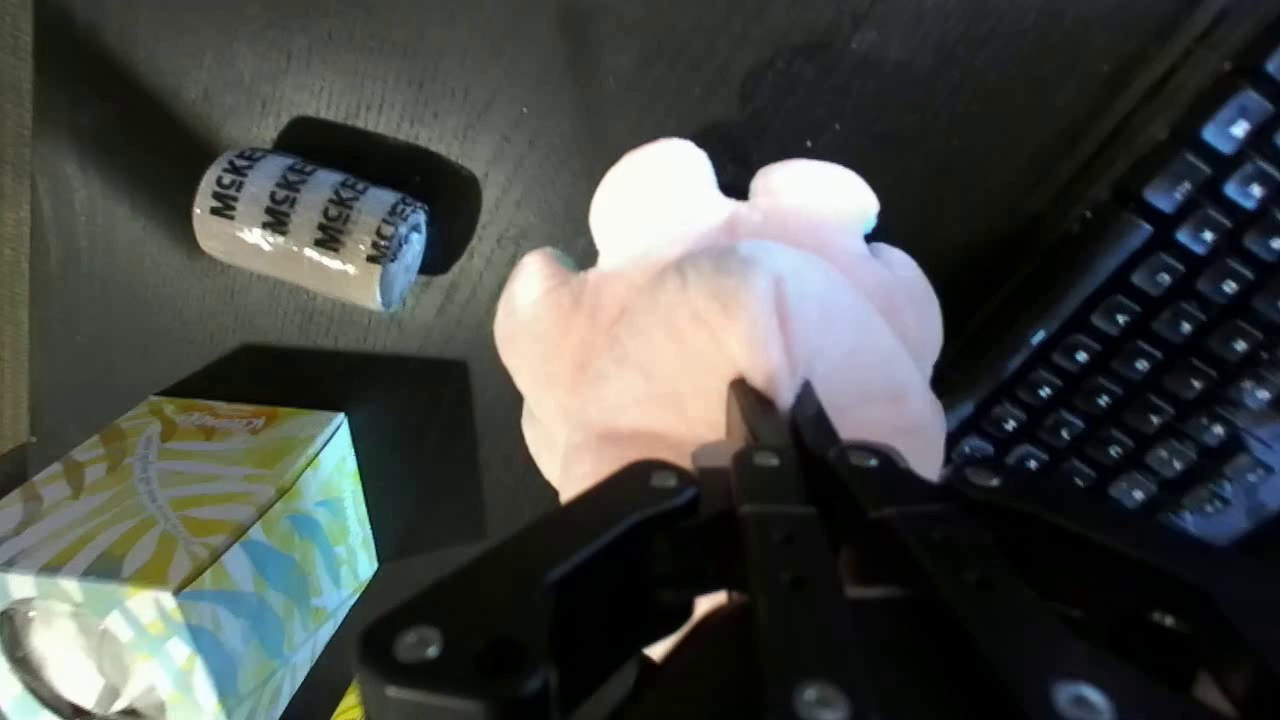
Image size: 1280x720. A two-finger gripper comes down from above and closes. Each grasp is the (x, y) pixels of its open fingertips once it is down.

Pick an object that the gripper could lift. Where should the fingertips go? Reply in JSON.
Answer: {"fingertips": [[288, 290], [369, 138]]}

